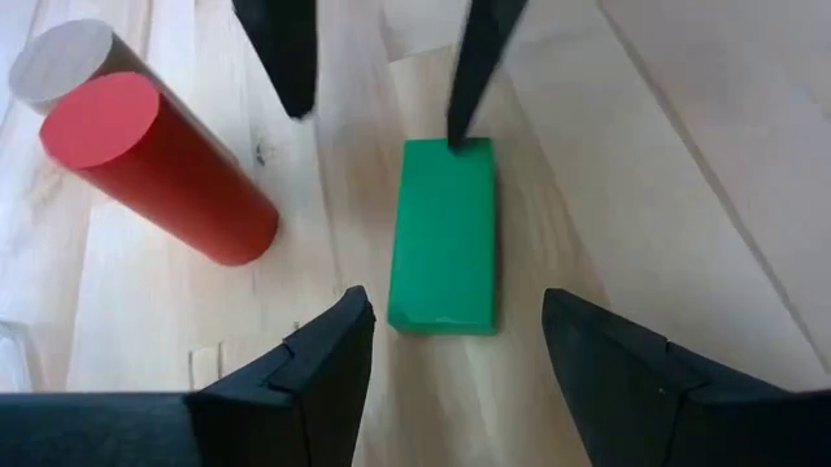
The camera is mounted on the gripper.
What translation, in centimeters, carries the fingertip point onto the red cylinder? Express it along the camera axes: x right, y forward, z up.
(-8.0, -1.3, 4.3)

